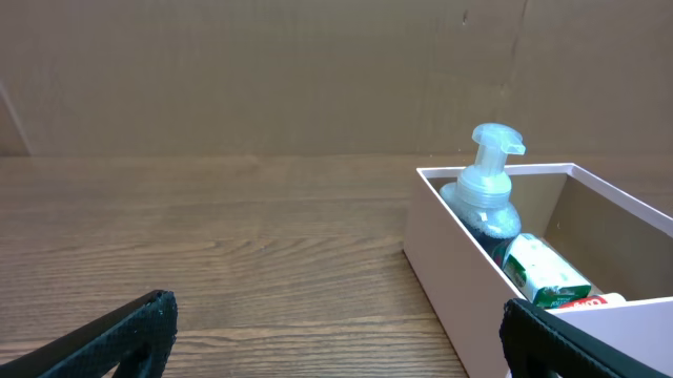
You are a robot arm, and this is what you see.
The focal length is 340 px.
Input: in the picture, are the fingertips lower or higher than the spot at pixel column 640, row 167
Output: lower
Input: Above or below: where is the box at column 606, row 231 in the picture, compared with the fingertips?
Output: above
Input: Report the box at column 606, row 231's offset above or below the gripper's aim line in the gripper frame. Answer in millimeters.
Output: down: 113
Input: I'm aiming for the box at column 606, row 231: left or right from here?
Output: right
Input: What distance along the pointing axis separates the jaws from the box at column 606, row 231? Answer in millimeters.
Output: 215
